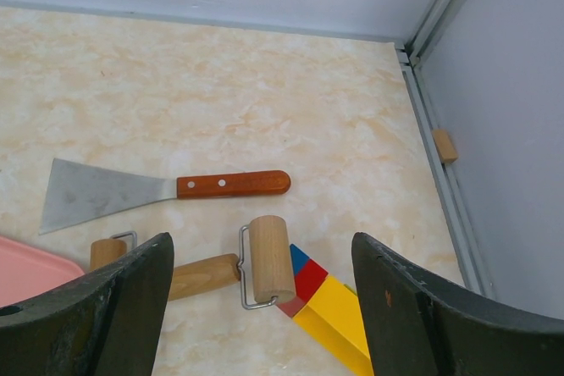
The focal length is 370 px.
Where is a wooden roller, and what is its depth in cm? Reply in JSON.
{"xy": [273, 279], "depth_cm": 25.1}
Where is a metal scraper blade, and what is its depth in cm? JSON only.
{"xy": [91, 192], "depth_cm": 36.2}
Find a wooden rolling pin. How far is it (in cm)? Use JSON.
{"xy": [208, 274], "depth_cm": 27.4}
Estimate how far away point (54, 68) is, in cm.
43.0
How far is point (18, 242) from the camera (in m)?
0.326
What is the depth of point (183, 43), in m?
0.480
